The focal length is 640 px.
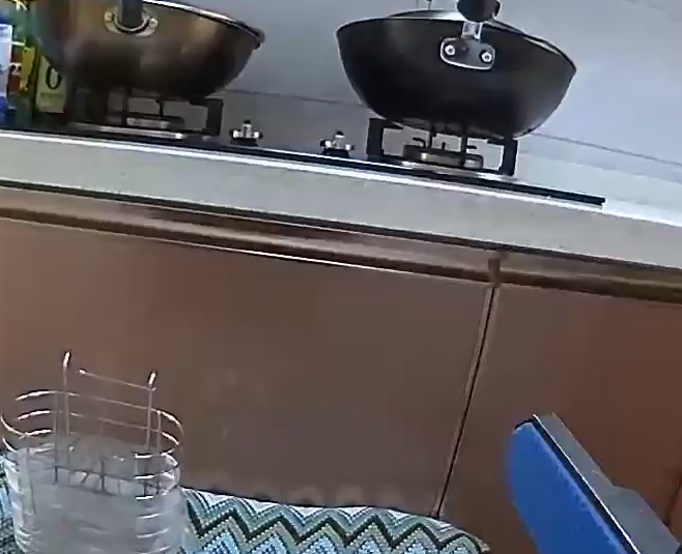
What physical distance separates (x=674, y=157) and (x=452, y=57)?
0.73 m

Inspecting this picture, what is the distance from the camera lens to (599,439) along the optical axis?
64.0 cm

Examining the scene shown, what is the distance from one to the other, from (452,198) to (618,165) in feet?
2.48

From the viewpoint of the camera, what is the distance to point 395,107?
79.6cm

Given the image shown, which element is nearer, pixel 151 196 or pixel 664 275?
pixel 151 196

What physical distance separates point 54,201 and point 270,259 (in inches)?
8.27

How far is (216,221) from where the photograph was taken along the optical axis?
561mm

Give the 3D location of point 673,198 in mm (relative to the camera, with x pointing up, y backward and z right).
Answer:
(144, -1166, 680)

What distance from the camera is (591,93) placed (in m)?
1.12

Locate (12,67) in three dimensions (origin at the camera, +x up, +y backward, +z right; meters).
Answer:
(0.312, -0.827, -0.484)

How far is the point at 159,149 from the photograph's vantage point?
0.55 m

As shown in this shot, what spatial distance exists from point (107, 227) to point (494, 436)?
43.4cm

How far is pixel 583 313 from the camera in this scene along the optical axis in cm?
60.2

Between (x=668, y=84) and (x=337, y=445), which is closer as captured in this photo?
(x=337, y=445)

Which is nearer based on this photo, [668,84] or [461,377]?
[461,377]

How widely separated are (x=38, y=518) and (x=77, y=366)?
0.18 m

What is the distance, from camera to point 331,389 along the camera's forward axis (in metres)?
0.61

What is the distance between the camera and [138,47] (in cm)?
70.5

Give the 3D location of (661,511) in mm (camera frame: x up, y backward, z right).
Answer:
(-285, -672, 398)

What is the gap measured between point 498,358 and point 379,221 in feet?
0.60

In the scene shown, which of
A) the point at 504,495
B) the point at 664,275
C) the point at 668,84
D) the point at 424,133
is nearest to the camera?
the point at 664,275

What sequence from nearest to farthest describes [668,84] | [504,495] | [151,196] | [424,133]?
1. [151,196]
2. [504,495]
3. [424,133]
4. [668,84]

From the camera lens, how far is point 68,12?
67.7 centimetres
